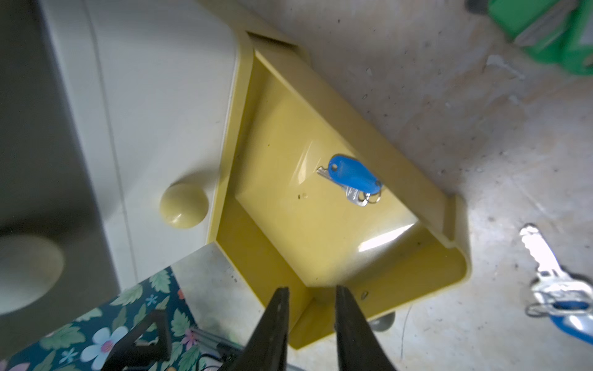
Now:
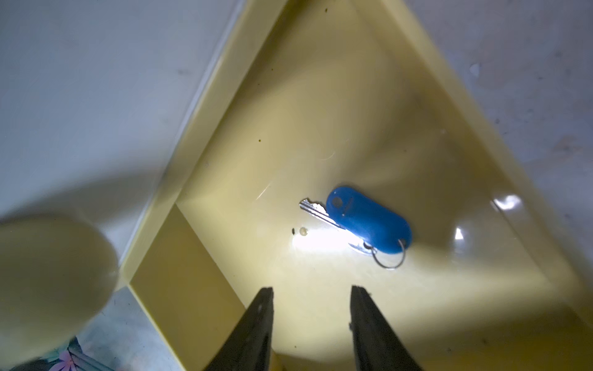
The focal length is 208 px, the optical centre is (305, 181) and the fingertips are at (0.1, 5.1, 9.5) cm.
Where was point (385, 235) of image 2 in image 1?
[366, 181]
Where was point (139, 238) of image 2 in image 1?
[215, 205]
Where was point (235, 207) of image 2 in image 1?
[267, 191]
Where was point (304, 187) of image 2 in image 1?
[304, 166]
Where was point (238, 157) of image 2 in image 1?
[261, 158]
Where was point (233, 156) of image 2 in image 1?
[258, 158]
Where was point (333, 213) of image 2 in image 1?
[333, 175]
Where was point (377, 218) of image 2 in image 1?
[359, 172]
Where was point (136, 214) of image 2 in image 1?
[212, 187]
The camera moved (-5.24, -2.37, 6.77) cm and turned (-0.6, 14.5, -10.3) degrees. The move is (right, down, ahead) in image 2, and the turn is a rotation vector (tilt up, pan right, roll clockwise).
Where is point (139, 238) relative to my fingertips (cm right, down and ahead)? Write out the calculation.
Match in image 1: (215, 205)
Lens distortion: small
With the camera's turn undone = (215, 205) rotated by (0.6, -14.5, 10.3) degrees = (140, 182)
Disparity in y = 182 − 238 = -56 px
Pixels from centre = 182 − 181 = 1 px
Depth = (focal length × move down − pixels from centre × move ahead) ÷ disparity = (208 × (-2.37) − 1 × 6.77) ÷ (-56) = (-492.96 − 6.77) ÷ (-56) = -499.73 ÷ (-56) = 8.9 cm
Right of the camera ≈ -7.2 cm
Down from the camera ≈ 2.3 cm
From the fingertips = (right, down, depth) − fingertips = (-7.2, 2.3, 8.9) − (0.1, 5.1, 9.5) = (-7.3, -2.8, -0.6) cm
Between the fingers? no
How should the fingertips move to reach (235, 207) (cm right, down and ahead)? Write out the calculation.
Match in image 1: (267, 191)
Lens distortion: small
With the camera's turn undone = (267, 191) rotated by (0.6, -14.5, 10.3) degrees = (208, 177)
Disparity in y = 177 − 207 = -30 px
Pixels from centre = 177 − 181 = -4 px
Depth = (focal length × move down − pixels from centre × move ahead) ÷ disparity = (208 × (-2.37) − (-4) × 6.77) ÷ (-30) = (-492.96 − (-27.08)) ÷ (-30) = -465.88 ÷ (-30) = 15.5 cm
Right of the camera = (x − centre x) × depth ÷ focal length = (235 − 305) × 15.5 ÷ 208 = -5.2 cm
Down from the camera = (y − centre y) × depth ÷ focal length = (207 − 181) × 15.5 ÷ 208 = 1.9 cm
From the fingertips = (right, down, depth) − fingertips = (-5.2, 1.9, 15.5) − (0.1, 5.1, 9.5) = (-5.3, -3.2, 6.0) cm
Between the fingers? no
